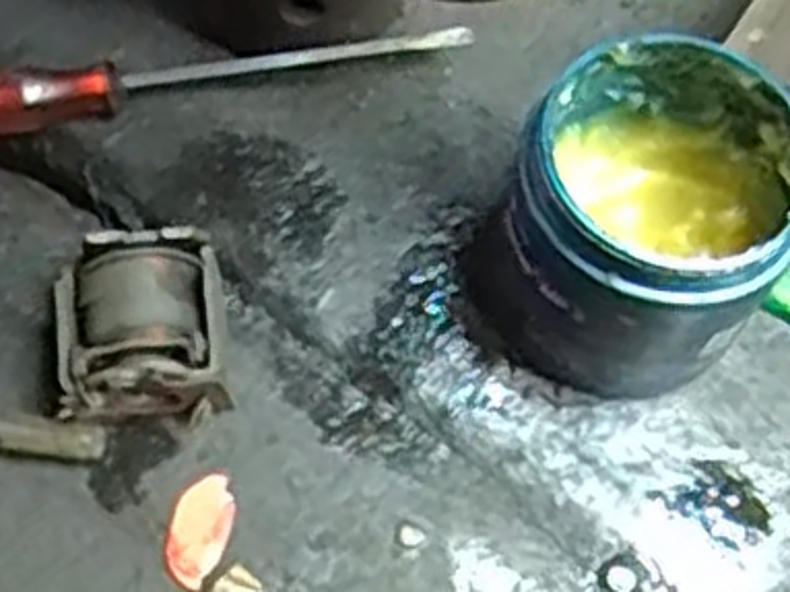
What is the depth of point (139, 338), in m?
0.434
